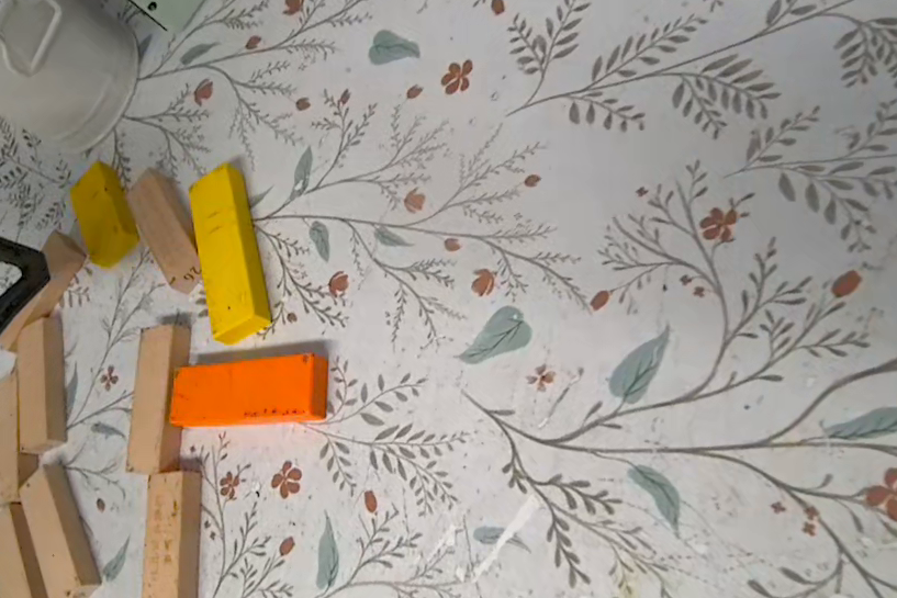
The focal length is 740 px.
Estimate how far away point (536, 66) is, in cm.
34.0
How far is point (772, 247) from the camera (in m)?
0.275
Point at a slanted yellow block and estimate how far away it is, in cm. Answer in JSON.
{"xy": [237, 301], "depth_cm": 38.1}
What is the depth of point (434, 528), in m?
0.318
